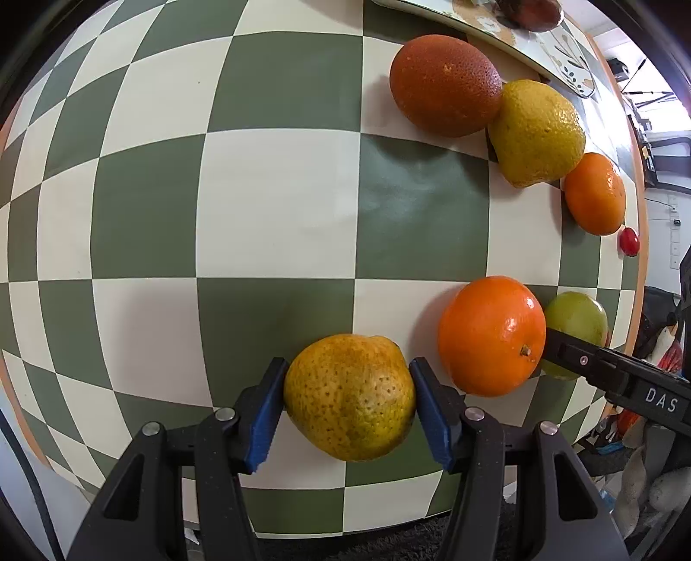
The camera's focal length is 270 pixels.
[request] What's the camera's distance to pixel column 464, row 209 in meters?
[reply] 0.12
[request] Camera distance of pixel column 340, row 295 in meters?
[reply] 0.12
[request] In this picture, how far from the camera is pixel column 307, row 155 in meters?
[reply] 0.11
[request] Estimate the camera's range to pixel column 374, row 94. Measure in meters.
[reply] 0.10
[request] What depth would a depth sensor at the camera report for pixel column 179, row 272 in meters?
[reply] 0.10
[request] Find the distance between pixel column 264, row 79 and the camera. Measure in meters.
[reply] 0.09
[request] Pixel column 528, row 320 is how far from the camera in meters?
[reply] 0.09
